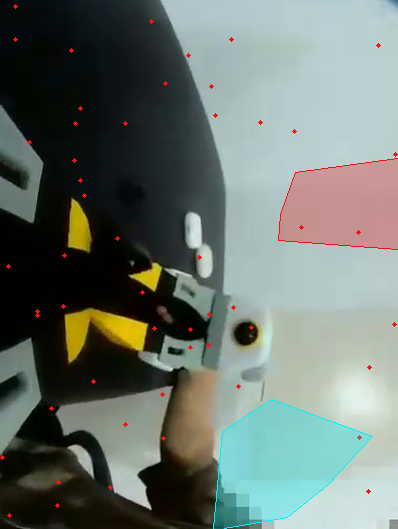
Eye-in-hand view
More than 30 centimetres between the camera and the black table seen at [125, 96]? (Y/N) N.
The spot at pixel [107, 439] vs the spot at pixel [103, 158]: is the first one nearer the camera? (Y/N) N.
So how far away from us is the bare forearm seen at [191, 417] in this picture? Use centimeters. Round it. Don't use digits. Twenty-six centimetres.
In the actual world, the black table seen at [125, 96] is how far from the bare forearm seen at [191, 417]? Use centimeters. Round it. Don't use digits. Forty centimetres.
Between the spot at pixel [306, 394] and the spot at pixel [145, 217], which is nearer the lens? The spot at pixel [145, 217].
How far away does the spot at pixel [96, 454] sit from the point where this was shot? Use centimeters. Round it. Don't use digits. Twenty-nine centimetres.
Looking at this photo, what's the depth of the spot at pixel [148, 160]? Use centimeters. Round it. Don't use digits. Twenty-four centimetres.
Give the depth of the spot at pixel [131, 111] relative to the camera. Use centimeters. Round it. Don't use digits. Nineteen centimetres.
